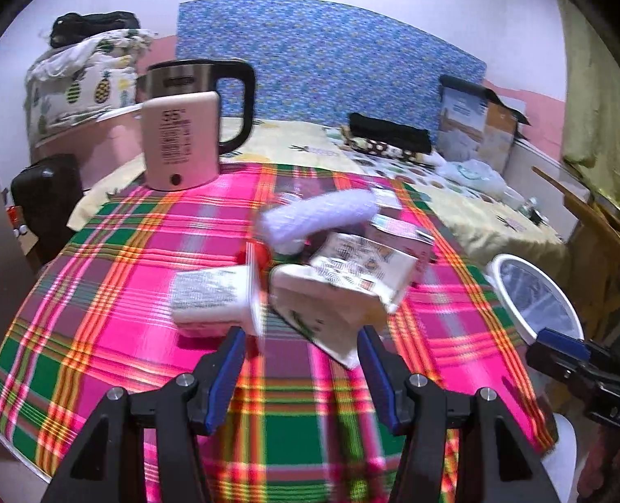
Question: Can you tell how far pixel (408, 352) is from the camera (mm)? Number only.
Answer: 190

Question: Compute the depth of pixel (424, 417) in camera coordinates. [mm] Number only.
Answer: 55

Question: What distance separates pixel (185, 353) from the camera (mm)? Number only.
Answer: 158

